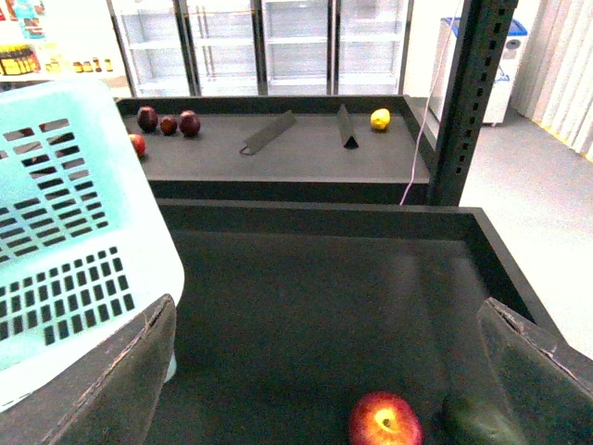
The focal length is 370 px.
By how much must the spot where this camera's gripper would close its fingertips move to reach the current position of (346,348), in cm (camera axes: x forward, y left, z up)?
(45.1, -6.7, -15.9)

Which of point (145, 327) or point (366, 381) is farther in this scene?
point (366, 381)

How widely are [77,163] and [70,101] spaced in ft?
0.22

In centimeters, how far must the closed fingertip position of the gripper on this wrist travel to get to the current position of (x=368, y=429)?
36.2

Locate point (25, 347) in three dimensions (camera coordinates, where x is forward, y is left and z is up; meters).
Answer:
(0.388, 0.288, -0.127)

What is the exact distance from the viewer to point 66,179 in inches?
15.32

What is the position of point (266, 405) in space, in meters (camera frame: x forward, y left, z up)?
(0.477, 0.039, -0.232)

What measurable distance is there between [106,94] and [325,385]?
432mm

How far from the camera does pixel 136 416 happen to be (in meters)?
0.08

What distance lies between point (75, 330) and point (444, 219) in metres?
0.65

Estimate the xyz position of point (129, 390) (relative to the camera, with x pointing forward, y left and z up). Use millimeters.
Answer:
(76, 35, -34)

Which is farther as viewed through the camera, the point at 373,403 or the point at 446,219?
the point at 446,219

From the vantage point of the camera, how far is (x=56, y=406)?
6.2cm

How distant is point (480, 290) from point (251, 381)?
42.7cm

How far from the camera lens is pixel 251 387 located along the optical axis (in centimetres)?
49.9

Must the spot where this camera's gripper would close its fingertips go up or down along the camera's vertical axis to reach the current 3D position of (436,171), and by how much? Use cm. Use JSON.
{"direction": "up", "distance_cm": 13.7}

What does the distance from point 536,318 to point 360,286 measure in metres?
0.27

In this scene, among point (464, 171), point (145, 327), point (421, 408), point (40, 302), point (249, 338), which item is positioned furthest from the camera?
point (464, 171)

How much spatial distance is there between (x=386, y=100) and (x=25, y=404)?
1505 millimetres

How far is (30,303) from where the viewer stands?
1.373 feet

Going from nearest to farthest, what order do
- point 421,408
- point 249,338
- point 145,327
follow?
point 145,327 < point 421,408 < point 249,338

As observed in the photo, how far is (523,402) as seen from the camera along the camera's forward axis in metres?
0.08

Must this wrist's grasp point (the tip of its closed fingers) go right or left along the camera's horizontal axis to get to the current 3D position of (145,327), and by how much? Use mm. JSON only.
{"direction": "left", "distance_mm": 42}

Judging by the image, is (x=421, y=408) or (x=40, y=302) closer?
(x=40, y=302)

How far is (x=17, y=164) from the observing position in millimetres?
362

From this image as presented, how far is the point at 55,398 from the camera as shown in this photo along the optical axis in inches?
2.51

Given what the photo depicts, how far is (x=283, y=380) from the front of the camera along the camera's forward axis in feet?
1.67
